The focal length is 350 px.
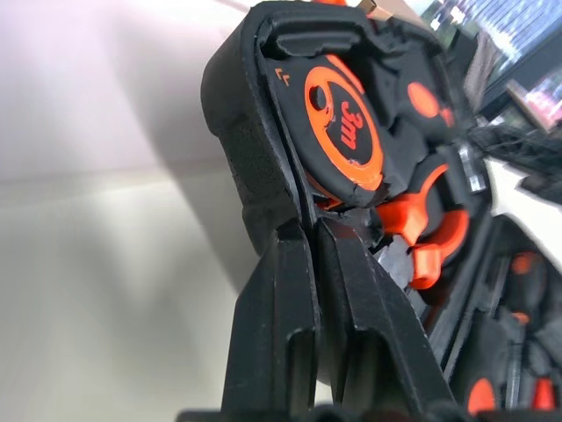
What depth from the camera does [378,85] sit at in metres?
0.16

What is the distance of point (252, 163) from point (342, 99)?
0.05 meters

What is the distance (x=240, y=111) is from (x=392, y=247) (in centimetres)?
8.4

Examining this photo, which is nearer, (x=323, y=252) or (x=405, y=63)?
(x=323, y=252)

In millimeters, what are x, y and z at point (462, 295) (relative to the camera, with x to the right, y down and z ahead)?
(88, 40, 168)

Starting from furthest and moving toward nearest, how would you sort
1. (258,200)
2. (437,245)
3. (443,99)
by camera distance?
(443,99), (437,245), (258,200)

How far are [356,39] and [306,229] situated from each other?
107 mm

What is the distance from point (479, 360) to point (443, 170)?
0.10 metres

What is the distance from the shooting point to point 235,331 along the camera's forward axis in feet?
0.20

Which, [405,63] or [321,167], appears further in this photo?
[405,63]

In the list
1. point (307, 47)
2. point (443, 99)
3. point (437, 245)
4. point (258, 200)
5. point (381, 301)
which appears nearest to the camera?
point (381, 301)

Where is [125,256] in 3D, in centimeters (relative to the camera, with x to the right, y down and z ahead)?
(-5.1, 1.4, 11.4)

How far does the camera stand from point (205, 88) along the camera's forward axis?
0.11 m

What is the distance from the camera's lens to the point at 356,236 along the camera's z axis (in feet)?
0.27

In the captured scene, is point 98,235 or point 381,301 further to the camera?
point 98,235

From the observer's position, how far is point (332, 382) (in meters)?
0.07

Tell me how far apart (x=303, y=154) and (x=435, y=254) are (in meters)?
0.09

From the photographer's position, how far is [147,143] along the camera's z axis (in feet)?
0.45

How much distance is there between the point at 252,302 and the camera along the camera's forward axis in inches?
2.56

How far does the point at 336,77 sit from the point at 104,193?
9.6 cm

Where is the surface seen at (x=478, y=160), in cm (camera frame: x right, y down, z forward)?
(13.7, -3.7, 24.1)

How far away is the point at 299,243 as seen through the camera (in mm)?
78

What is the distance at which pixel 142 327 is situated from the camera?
10.6 cm
